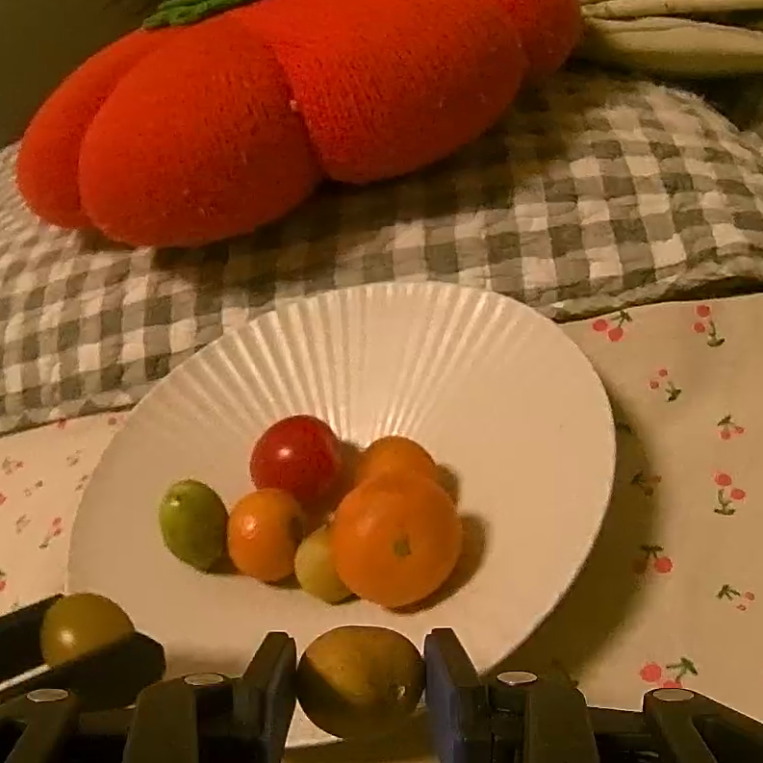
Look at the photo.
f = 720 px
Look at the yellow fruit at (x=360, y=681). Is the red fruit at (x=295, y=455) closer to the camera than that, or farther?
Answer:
farther
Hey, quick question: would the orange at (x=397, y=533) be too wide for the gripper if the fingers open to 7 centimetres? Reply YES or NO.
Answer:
NO
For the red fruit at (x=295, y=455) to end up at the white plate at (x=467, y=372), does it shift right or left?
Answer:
right
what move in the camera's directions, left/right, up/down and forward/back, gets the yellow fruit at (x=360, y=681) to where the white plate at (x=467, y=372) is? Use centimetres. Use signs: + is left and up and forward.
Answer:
(-4.2, +7.9, +16.0)
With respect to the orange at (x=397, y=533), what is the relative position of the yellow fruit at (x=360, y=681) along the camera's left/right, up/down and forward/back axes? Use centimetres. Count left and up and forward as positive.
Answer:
(+1.1, -2.0, -9.0)
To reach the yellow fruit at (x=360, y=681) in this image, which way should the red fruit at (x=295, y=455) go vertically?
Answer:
down
